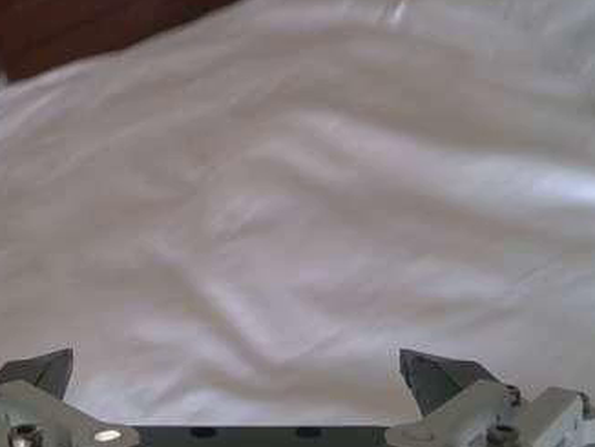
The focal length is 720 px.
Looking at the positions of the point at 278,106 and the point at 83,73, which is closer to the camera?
the point at 278,106

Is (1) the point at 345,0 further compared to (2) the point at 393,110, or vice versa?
(1) the point at 345,0

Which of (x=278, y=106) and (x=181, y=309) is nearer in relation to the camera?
(x=181, y=309)

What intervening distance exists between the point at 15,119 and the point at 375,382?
1.118m

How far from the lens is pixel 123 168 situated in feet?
3.166

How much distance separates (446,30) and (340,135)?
0.263 metres

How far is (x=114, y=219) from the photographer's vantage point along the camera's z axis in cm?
84.3

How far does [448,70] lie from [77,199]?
19.57 inches

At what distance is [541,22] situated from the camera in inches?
31.26

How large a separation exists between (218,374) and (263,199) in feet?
0.776

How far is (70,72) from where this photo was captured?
158.6 cm

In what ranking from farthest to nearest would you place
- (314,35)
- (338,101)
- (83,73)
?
(83,73)
(314,35)
(338,101)

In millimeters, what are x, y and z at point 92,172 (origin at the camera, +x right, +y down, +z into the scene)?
(-294, -73, 998)

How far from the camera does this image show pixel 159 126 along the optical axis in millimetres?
1051

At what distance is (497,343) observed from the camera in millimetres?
496

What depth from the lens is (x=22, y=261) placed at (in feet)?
2.751

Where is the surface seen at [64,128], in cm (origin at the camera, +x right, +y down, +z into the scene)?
(-40.7, -16.6, 121.2)

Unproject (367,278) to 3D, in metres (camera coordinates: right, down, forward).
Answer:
(0.056, 0.045, 0.599)

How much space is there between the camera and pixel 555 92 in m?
0.728

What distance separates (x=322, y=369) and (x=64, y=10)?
110.43 inches

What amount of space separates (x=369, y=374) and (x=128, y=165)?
1.858 feet

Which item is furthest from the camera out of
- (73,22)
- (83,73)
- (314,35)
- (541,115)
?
(73,22)

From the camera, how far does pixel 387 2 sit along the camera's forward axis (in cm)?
114.7
